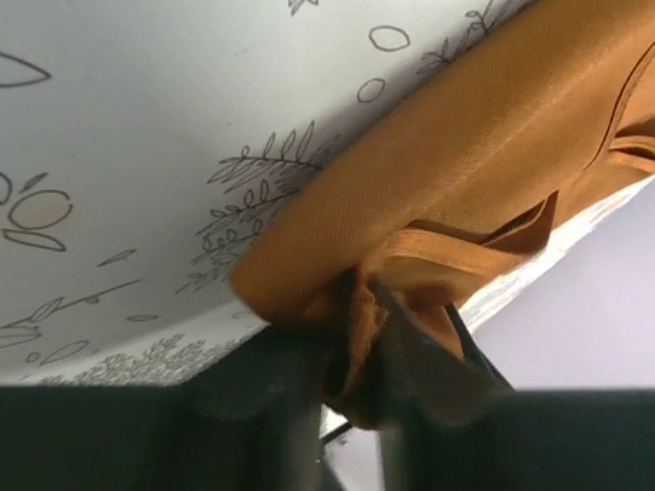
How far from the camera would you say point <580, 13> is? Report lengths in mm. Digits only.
103
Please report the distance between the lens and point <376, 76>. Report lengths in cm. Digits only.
9.4
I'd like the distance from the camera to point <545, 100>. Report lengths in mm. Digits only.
106
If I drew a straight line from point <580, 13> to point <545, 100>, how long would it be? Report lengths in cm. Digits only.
1.8
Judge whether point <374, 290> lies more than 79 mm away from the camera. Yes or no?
Yes.
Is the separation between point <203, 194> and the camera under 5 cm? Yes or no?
No.
